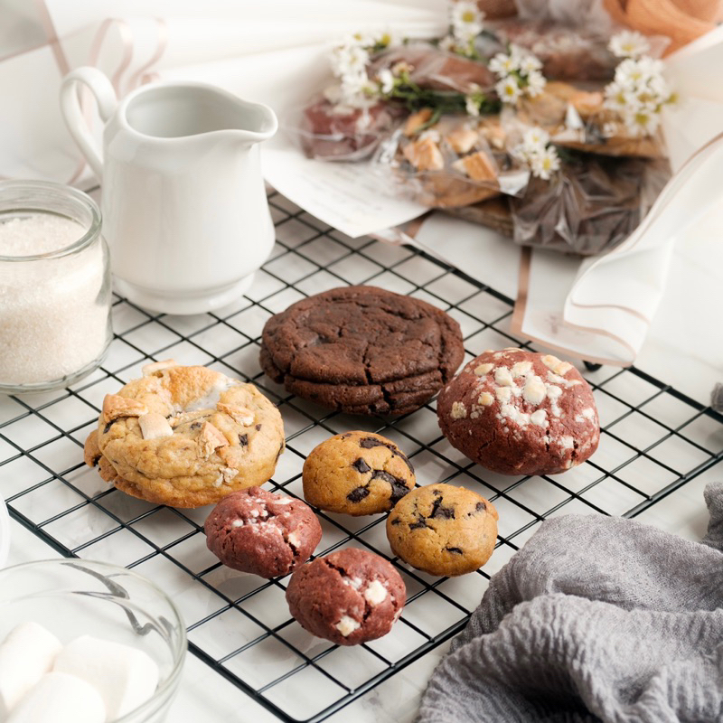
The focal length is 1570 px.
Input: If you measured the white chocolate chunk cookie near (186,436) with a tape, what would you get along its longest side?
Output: Approx. 8.4 centimeters
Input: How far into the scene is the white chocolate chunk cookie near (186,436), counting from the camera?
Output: Approx. 66.9 centimeters
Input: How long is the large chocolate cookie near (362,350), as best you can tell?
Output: Approx. 9.4 centimeters
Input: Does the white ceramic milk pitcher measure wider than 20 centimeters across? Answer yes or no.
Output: No
